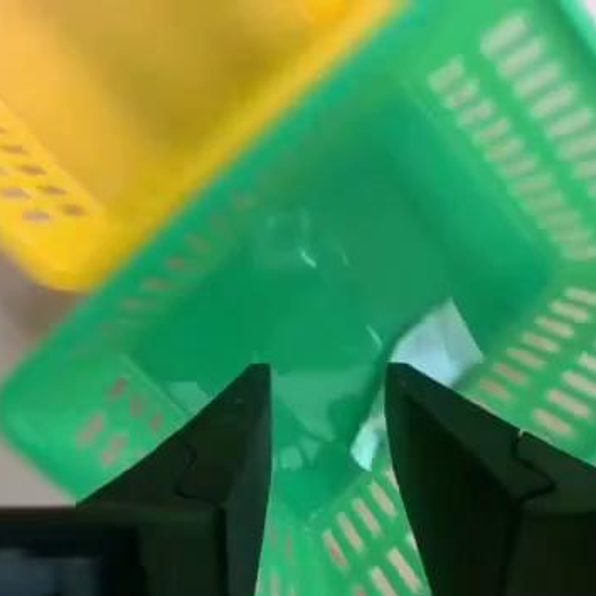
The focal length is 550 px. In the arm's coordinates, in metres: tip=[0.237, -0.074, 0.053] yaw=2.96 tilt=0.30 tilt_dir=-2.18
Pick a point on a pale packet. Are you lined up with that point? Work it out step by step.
Pale packet: pixel (436, 357)
Going straight down, the gripper lands at: (297, 340)
Gap right in the image: about 0.047 m
Gap up in the image: about -0.007 m
Image right, in the arm's axes = (cos(yaw), sin(yaw)) = (cos(2.96), sin(2.96)) = (-0.984, 0.181)
Image up, in the arm's axes = (-sin(yaw), cos(yaw)) = (-0.181, -0.984)
Move = gap right * image right + gap up * image up = 0.047 * (-0.984, 0.181) + (-0.007) * (-0.181, -0.984) = (-0.045, 0.015) m
New position = tip + move = (0.237, -0.074) + (-0.045, 0.015) = (0.192, -0.059) m
Distance to move = sqrt((-0.045)^2 + 0.015^2) = 0.047 m
Lined up (within 0.02 m)? 0.047 >= 0.02, so no
